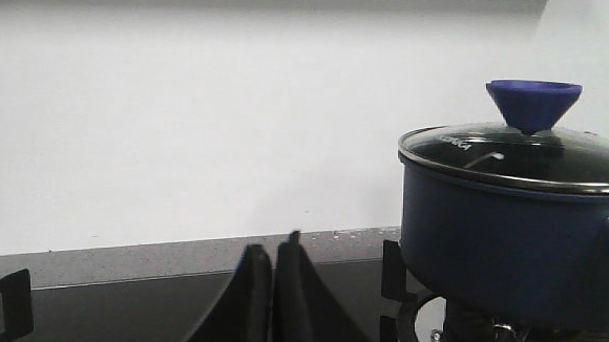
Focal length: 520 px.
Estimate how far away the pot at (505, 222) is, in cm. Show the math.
Physical size ≈ 14.4 cm
Edge pixels: (504, 81), (504, 320)
Size in pixels = 320 − 81 = 239 px
Depth = focal length × physical size / size in pixels = 520 × 14.4 / 239 = 31.3 cm
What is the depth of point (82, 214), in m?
0.550
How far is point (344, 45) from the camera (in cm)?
57.5
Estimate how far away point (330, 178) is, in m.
0.596
